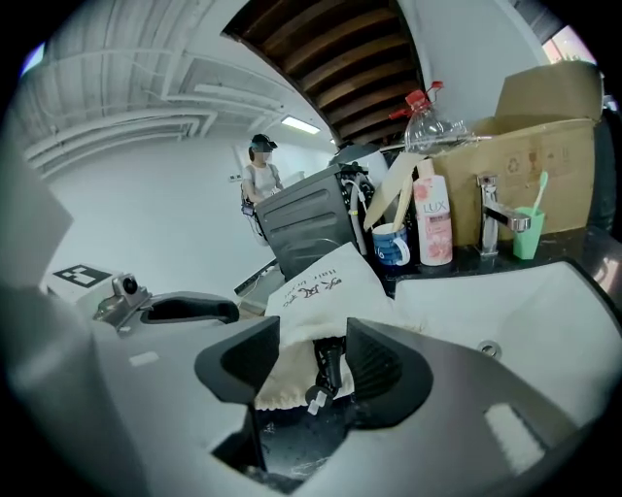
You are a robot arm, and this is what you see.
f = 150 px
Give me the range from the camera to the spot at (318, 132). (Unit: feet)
about 9.4 ft

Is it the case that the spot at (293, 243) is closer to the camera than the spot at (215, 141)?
yes

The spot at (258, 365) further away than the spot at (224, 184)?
no

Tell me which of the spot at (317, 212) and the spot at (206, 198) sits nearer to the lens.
the spot at (317, 212)

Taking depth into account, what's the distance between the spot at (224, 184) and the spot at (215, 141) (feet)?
about 2.4 ft

